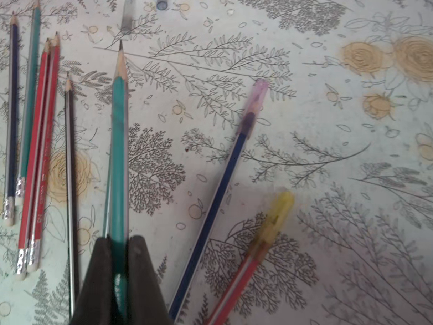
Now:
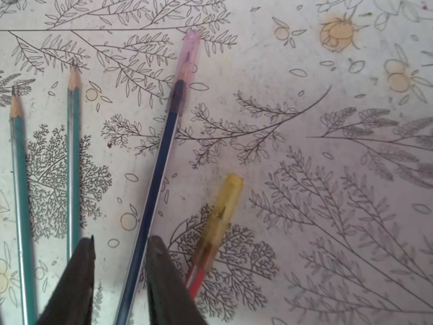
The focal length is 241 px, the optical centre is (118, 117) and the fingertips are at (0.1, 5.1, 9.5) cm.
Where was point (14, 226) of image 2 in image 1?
[102, 194]
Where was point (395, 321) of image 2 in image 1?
out of view
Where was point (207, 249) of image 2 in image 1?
[262, 246]
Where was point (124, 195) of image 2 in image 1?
[194, 190]
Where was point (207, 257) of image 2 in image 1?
[261, 252]
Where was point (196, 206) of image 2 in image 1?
[252, 212]
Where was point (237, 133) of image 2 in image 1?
[290, 162]
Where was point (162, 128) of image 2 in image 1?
[231, 146]
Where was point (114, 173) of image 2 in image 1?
[187, 172]
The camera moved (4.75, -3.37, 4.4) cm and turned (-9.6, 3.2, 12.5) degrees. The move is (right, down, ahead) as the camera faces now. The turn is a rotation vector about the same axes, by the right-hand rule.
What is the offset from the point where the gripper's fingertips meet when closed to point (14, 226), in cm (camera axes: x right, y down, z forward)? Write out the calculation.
In image 1: (102, 194)
Lens distortion: small
Without the rotation = (102, 194) rotated by (9.6, -3.2, -12.5) degrees = (102, 155)
Shift in x = 102 - 14 = 88 px
Pixels from centre = 102 - 118 = -16 px
Depth = (focal length * move right - pixels from centre * move ahead) / shift = (241 * 4.75 - (-16) * 4.4) / 88 = (1144.75 - (-70.4)) / 88 = 1215.15 / 88 = 13.8 cm
Right of the camera ≈ -6.0 cm
Down from the camera ≈ 5.8 cm
From the fingertips = (right, down, depth) - fingertips = (-6.0, 5.8, 13.8) - (0.1, 5.1, 9.5) = (-6.1, 0.7, 4.3) cm
If I closed now, would that point be between the fingertips? no
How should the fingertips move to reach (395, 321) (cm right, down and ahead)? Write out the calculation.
In image 1: out of view, so can't triangulate
Depth ≈ 11.6 cm
Right of the camera ≈ 13.3 cm
Down from the camera ≈ 9.2 cm
From the fingertips = (right, down, depth) - fingertips = (13.3, 9.2, 11.6) - (0.1, 5.1, 9.5) = (13.2, 4.1, 2.1) cm
If I closed now, would that point be between the fingertips? no
